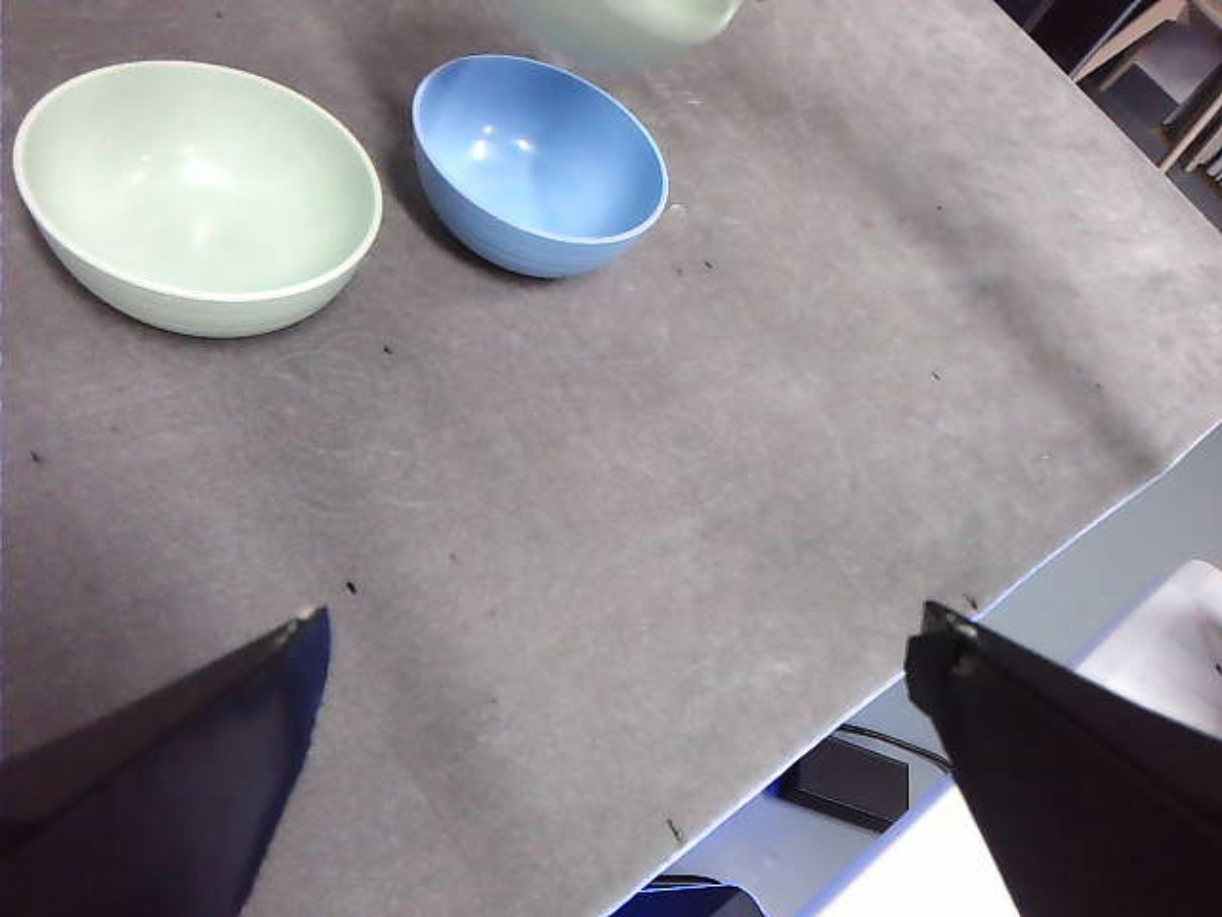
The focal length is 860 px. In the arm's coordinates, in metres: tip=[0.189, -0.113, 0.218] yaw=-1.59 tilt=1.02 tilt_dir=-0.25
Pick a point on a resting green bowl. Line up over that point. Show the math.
Resting green bowl: at (199, 191)
Spot straight below the gripper: (413, 883)
Offset right in the image: about -0.139 m
Offset up in the image: about 0.280 m
Image right, in the arm's axes = (cos(yaw), sin(yaw)) = (cos(-1.59), sin(-1.59)) = (-0.019, -1.000)
Image up, in the arm's axes = (-sin(yaw), cos(yaw)) = (1.000, -0.019)
Move = offset right * image right + offset up * image up = -0.139 * (-0.019, -1.000) + 0.280 * (1.000, -0.019) = (0.283, 0.134) m
New position = tip + move = (0.189, -0.113) + (0.283, 0.134) = (0.472, 0.021) m
Distance to move = sqrt(0.283^2 + 0.134^2) = 0.313 m
Lined up before moving (within 0.02 m)? 0.313 >= 0.02, so no
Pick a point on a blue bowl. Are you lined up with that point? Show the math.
Blue bowl: at (537, 163)
Spot straight below the gripper: (413, 883)
Offset right in the image: about 0.016 m
Offset up in the image: about 0.374 m
Image right, in the arm's axes = (cos(yaw), sin(yaw)) = (cos(-1.59), sin(-1.59)) = (-0.019, -1.000)
Image up, in the arm's axes = (-sin(yaw), cos(yaw)) = (1.000, -0.019)
Move = offset right * image right + offset up * image up = 0.016 * (-0.019, -1.000) + 0.374 * (1.000, -0.019) = (0.374, -0.023) m
New position = tip + move = (0.189, -0.113) + (0.374, -0.023) = (0.563, -0.136) m
Distance to move = sqrt(0.374^2 + (-0.023)^2) = 0.375 m
Lined up (within 0.02 m)? 0.375 >= 0.02, so no
